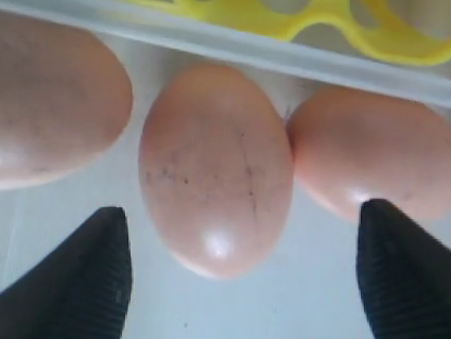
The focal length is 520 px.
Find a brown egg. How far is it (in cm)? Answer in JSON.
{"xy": [12, 100], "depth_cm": 11.3}
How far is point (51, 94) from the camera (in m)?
0.117
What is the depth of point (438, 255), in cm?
9.0
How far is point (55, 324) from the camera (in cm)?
7.6
